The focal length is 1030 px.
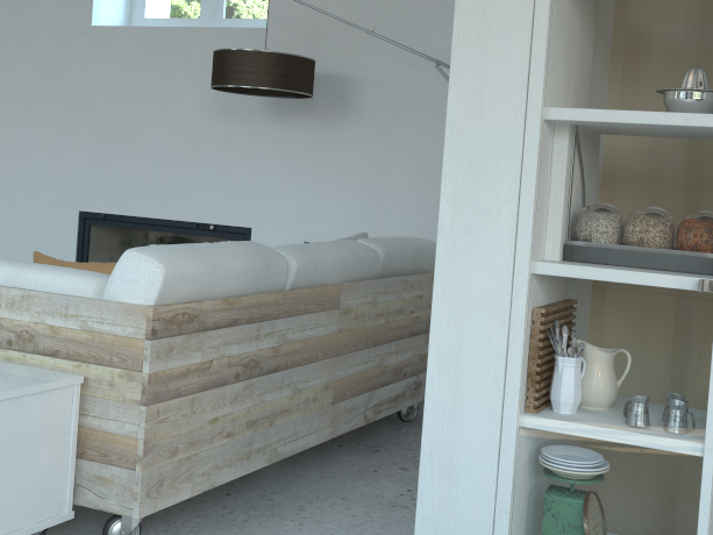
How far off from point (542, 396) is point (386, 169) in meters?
2.81

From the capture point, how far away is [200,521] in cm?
326

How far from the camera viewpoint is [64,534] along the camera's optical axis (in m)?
3.09

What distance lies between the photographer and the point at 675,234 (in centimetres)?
213

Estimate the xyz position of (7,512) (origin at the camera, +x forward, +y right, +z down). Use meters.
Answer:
(2.73, -0.88, 0.62)

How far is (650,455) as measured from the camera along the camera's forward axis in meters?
2.17

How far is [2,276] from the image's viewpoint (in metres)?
3.10

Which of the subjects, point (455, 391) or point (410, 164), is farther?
point (410, 164)

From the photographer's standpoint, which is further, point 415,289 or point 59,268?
point 415,289

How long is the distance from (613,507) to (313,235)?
3120 mm

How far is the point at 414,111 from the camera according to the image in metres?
4.89

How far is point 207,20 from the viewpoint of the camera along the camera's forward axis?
5.75 meters

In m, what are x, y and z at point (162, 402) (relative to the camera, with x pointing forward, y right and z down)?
(2.89, -0.53, 0.37)

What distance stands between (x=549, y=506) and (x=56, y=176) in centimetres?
429

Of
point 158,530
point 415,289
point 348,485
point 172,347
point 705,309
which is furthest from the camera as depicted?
point 415,289

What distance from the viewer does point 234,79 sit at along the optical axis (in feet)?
15.0

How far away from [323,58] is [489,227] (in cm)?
299

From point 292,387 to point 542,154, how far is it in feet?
5.18

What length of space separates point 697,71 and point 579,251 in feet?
1.49

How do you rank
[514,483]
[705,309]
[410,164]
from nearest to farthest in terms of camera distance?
[705,309]
[514,483]
[410,164]

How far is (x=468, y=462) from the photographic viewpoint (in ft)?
7.68

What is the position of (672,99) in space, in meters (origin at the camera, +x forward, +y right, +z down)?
(2.12, 0.67, -0.35)

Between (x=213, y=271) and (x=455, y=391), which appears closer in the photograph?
(x=455, y=391)
